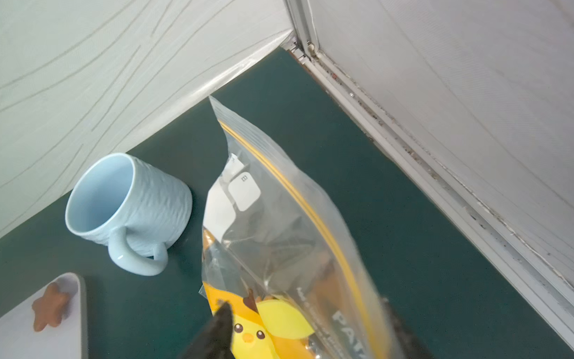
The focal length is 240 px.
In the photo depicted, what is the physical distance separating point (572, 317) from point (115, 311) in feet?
1.511

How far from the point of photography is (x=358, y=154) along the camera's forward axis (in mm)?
287

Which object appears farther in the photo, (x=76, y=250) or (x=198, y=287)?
(x=76, y=250)

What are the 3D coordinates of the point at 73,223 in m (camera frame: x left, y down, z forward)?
(0.225, 0.044, 0.265)

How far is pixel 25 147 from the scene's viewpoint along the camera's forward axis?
15.87 inches

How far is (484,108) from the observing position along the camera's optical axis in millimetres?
193

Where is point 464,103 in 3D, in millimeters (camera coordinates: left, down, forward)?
(-167, -66, 211)

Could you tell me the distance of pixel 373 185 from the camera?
10.34 inches

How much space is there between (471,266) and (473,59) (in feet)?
0.543

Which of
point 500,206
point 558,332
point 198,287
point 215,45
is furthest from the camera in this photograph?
point 215,45

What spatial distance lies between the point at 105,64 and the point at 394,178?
1.414ft

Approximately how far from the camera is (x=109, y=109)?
0.412 meters

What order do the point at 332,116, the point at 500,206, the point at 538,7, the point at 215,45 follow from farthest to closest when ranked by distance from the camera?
the point at 215,45
the point at 332,116
the point at 500,206
the point at 538,7

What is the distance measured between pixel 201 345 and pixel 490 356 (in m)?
0.221

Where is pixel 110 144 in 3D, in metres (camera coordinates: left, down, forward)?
(0.319, -0.060, 0.454)

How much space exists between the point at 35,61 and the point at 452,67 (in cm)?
50.0

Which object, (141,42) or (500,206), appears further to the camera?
(141,42)

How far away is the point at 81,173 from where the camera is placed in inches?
18.52

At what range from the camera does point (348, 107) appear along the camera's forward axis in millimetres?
330

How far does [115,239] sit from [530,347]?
0.376 meters

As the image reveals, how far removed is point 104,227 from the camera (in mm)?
254

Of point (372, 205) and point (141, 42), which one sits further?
point (141, 42)

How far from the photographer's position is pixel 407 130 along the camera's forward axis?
301 mm
